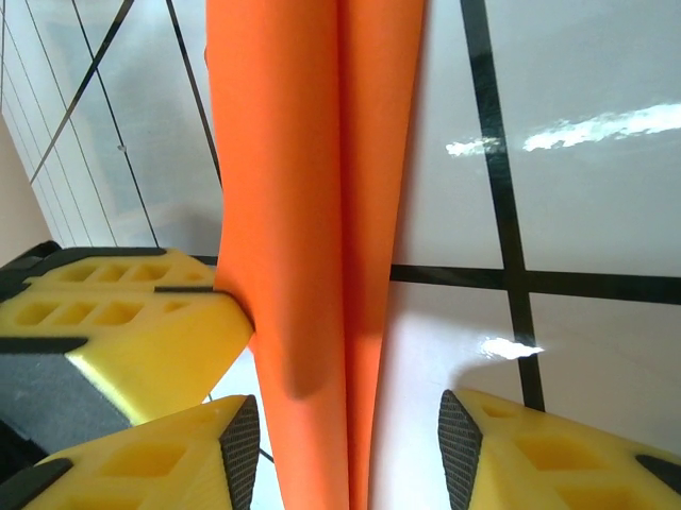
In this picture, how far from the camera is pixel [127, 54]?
Somewhere near 170 millimeters.
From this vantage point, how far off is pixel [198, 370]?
108 millimeters.
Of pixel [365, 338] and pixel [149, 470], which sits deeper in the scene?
Pixel [365, 338] is further away.
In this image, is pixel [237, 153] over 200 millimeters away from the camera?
No
